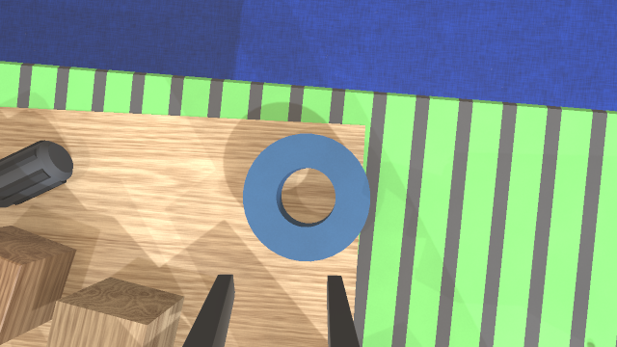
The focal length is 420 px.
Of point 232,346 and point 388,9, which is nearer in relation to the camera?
point 232,346

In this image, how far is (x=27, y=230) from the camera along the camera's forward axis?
256mm

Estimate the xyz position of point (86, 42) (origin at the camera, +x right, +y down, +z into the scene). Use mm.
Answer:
(-566, -333, 1058)

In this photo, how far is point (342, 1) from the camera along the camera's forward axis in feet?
3.30

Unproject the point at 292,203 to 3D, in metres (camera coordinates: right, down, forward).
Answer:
(-0.009, 0.018, 0.242)

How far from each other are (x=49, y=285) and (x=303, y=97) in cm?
18.1

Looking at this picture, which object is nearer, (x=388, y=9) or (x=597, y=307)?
(x=597, y=307)

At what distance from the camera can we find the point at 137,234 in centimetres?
25.0

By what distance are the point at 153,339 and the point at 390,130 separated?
0.17 m

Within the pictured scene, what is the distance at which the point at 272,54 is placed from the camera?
1.02 m

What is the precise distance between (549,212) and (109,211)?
10.05 inches

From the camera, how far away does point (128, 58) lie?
3.440 ft

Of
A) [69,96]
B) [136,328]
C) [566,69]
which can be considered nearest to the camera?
[136,328]

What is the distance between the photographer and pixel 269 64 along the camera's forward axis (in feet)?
3.35

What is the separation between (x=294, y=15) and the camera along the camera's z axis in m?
1.01

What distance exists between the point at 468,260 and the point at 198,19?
38.57 inches

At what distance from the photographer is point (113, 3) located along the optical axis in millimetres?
1052
